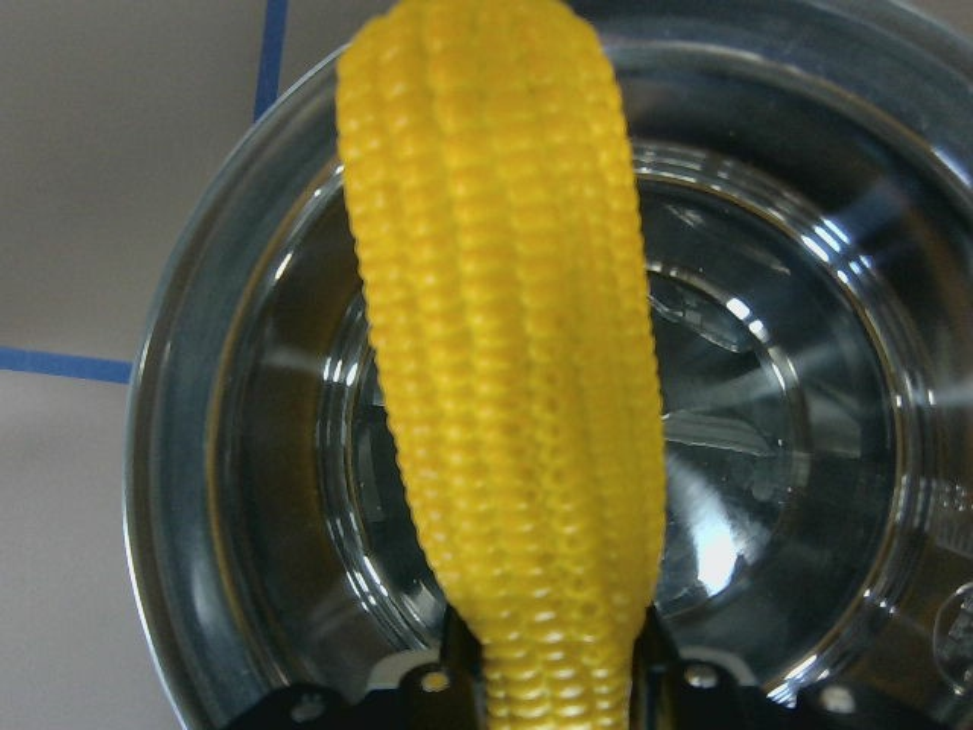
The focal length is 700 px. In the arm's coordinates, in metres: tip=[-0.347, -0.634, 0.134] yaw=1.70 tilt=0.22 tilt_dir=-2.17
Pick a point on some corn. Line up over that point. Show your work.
Corn: pixel (491, 196)
Going straight down, the gripper lands at: (544, 619)
Error right in the image ≈ -0.003 m
Error up in the image ≈ 0.084 m
Image right, in the arm's axes = (cos(yaw), sin(yaw)) = (cos(1.70), sin(1.70)) = (-0.129, 0.992)
Image up, in the arm's axes = (-sin(yaw), cos(yaw)) = (-0.992, -0.129)
Move = error right * image right + error up * image up = -0.003 * (-0.129, 0.992) + 0.084 * (-0.992, -0.129) = (-0.083, -0.014) m
Target = tip + move = (-0.347, -0.634) + (-0.083, -0.014) = (-0.430, -0.648) m
Distance to move = sqrt((-0.083)^2 + (-0.014)^2) = 0.084 m
Lined up to begin with (within 0.02 m)? 0.084 >= 0.02, so no
